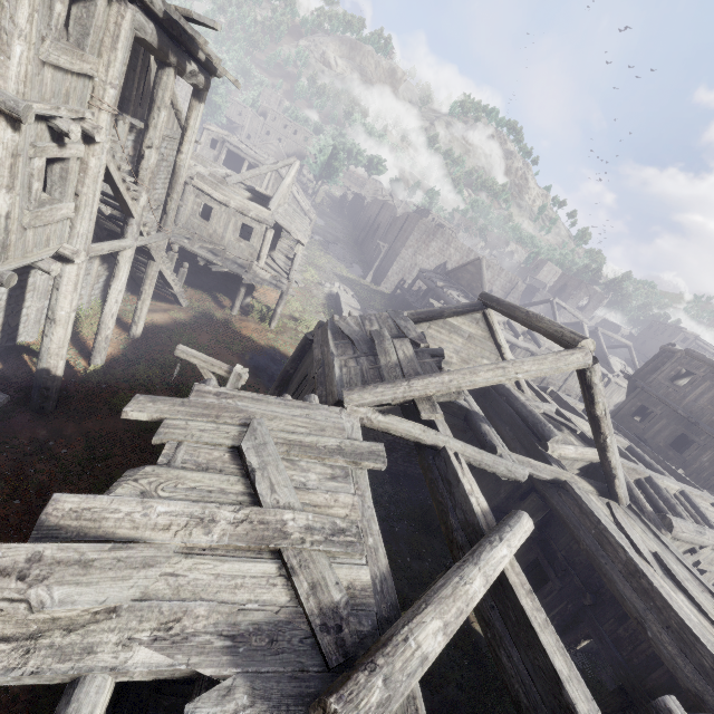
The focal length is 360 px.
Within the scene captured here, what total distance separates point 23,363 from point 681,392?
28786 millimetres

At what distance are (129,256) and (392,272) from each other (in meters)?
33.3

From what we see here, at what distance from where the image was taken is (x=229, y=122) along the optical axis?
6625 centimetres

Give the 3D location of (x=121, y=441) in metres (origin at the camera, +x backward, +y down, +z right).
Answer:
(-10.41, 2.46, -6.88)

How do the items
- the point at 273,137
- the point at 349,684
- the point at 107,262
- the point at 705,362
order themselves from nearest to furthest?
the point at 349,684, the point at 107,262, the point at 705,362, the point at 273,137

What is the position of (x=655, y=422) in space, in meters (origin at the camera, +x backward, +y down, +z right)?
(-19.62, 3.59, 16.41)

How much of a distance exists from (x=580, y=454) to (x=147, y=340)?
16092mm

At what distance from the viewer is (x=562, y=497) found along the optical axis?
353 inches

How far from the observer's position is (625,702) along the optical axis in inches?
338

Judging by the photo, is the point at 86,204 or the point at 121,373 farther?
the point at 121,373

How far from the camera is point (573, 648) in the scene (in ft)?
33.1

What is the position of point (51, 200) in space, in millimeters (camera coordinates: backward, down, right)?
(-7445, -3269, -6363)

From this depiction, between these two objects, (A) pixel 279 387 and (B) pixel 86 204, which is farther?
(A) pixel 279 387

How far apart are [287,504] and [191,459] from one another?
56.1 inches

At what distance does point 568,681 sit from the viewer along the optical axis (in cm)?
413

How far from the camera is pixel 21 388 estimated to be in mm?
10250

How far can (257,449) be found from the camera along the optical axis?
197 inches

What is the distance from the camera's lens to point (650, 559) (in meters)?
7.73

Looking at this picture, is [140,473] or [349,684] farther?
[140,473]

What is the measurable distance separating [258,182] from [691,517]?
136ft

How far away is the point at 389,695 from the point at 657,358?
2777 cm

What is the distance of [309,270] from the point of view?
34.0 m

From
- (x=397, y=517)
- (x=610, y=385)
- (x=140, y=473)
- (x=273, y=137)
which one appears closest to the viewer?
(x=140, y=473)
